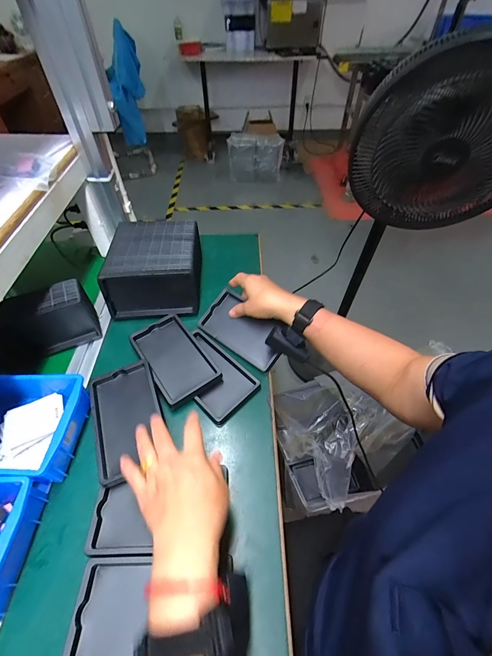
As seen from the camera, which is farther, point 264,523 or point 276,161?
point 276,161

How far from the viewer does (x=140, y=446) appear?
1.124 feet

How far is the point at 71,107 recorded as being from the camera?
496mm

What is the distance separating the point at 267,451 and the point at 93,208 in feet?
1.861

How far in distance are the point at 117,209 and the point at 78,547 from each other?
1.908 feet

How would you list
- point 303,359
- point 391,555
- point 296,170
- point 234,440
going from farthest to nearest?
point 296,170 > point 303,359 > point 234,440 > point 391,555

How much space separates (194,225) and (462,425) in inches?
21.81

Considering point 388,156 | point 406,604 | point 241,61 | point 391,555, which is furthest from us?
point 241,61

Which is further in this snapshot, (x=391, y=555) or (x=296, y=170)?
(x=296, y=170)

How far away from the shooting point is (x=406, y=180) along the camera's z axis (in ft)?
2.054

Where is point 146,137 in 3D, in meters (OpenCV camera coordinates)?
(-0.727, -1.391, 2.227)

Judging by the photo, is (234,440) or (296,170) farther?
(296,170)

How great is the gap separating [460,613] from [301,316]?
0.342m

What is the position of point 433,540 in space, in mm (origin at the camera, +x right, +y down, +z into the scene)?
(135, 153, 219)

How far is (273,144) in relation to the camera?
2161 millimetres

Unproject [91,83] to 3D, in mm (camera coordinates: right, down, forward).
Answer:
(-240, -381, 473)

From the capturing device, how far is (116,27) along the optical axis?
73.52 inches

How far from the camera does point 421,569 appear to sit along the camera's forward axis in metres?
0.214

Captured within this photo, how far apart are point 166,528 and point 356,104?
2545 mm

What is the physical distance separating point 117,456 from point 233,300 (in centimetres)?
31.3

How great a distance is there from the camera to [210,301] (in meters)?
0.618

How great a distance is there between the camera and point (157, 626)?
220 millimetres

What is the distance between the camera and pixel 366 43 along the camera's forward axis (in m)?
1.793
